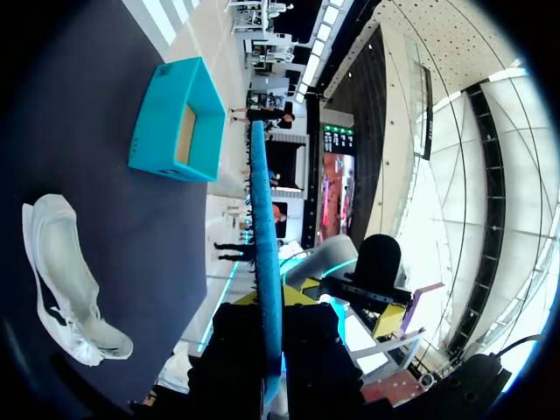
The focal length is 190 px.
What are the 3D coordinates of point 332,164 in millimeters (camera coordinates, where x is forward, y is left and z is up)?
(7059, -2173, 2030)

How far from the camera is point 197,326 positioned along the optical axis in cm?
261.2

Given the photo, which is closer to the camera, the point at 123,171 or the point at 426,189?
the point at 123,171

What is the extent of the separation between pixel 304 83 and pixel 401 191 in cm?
587.3

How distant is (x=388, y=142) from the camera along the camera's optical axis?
488.6 cm

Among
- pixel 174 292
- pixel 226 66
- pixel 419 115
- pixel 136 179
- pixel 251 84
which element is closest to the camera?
pixel 136 179

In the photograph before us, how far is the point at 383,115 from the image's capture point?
16.493 feet

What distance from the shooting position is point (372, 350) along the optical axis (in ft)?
5.292

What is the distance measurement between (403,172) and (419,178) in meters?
0.696

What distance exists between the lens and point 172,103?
1.021 ft

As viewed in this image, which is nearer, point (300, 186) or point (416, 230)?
point (416, 230)

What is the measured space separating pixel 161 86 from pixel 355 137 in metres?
7.884

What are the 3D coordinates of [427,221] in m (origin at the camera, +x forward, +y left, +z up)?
(3.867, -4.096, -0.201)

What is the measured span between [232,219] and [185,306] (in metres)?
5.221

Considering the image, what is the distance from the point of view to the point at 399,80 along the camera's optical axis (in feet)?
13.388

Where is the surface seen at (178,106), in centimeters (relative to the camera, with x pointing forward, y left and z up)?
(31.2, 21.9, 23.7)

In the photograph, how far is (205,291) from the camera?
97.1 cm

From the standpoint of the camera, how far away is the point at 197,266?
865 millimetres

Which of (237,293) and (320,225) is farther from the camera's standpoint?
(320,225)

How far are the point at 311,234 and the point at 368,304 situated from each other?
24.543 feet

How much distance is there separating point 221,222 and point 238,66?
4465mm

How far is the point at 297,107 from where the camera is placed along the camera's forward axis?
23.282 feet

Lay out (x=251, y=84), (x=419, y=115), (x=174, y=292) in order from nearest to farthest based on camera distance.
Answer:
(x=174, y=292), (x=419, y=115), (x=251, y=84)
